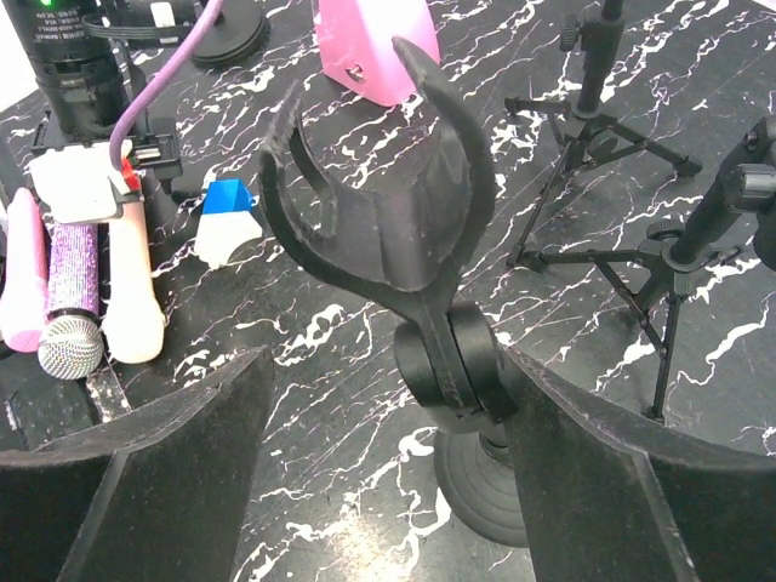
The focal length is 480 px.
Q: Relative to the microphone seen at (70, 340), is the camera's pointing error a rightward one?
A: yes
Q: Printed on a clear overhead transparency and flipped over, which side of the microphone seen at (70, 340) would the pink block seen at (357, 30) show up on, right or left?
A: left
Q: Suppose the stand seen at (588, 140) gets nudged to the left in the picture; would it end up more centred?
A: yes
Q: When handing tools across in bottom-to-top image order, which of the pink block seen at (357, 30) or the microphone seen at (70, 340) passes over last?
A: the pink block
